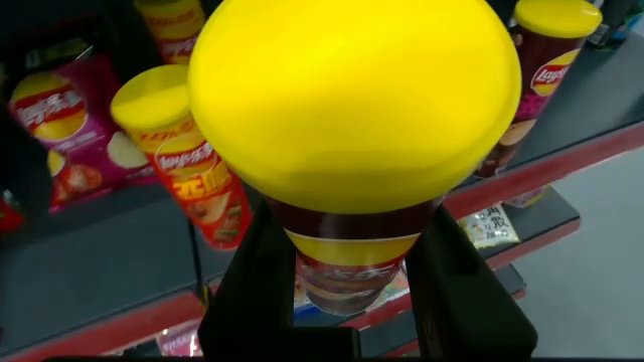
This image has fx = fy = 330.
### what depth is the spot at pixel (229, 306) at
Approx. 0.069 meters.

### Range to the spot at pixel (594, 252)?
Approx. 1.188 meters.

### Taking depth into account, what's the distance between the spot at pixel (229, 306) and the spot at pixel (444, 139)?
Approx. 0.053 meters.

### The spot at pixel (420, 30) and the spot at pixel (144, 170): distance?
Approx. 0.463 meters.

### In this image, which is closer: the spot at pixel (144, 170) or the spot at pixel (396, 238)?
The spot at pixel (396, 238).

